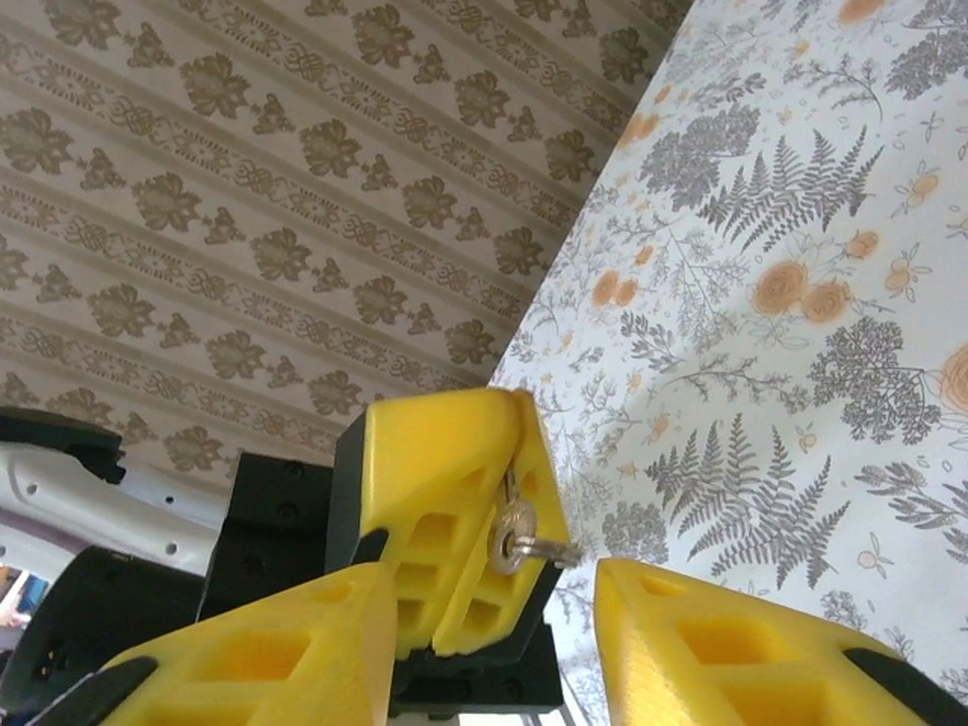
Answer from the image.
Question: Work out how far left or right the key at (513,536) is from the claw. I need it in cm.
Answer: Right by 0.4 cm.

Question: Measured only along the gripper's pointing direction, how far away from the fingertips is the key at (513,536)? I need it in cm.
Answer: 3.1 cm.

